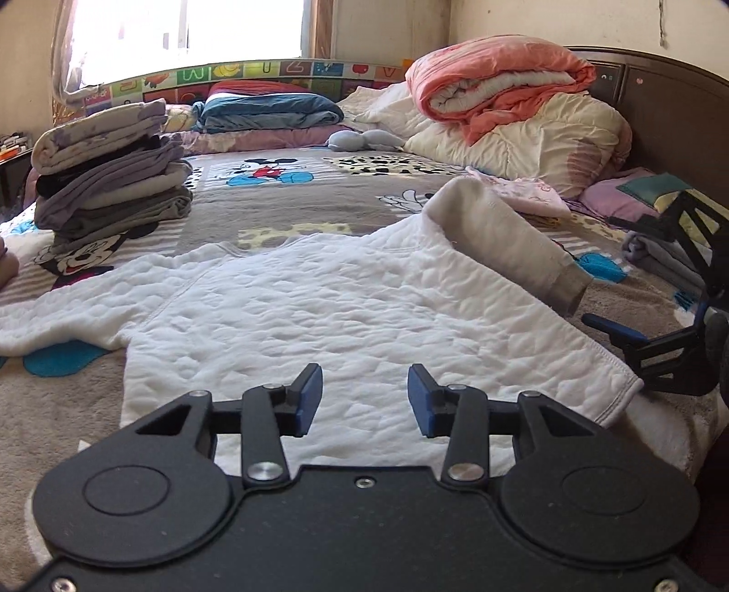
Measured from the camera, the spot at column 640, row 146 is 709 millimetres away.
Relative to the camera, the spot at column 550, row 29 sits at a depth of 964 millimetres.
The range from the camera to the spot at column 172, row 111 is 1050 millimetres.
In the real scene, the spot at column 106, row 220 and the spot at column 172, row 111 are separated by 972 millimetres, point to point.
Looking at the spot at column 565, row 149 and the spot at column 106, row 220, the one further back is the spot at column 565, row 149.
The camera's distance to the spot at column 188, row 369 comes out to 184 millimetres.
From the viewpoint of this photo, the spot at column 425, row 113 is 875 millimetres away.
